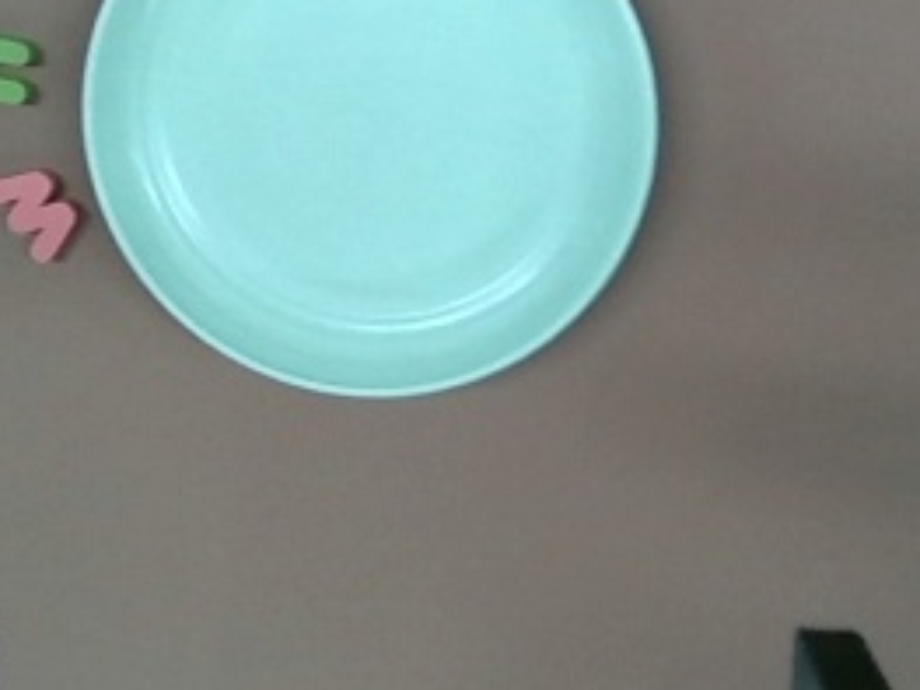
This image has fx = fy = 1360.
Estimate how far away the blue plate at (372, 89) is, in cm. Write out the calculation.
Actual size ≈ 19.9 cm
Opposite edges: (82, 115), (655, 115)
Apparent size = 655 - 82 = 573 px
Depth = focal length * actual size / apparent size = 1360 * 19.9 / 573 = 47.2 cm
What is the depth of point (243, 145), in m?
0.49
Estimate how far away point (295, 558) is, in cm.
53.9
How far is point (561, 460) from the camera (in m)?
0.52
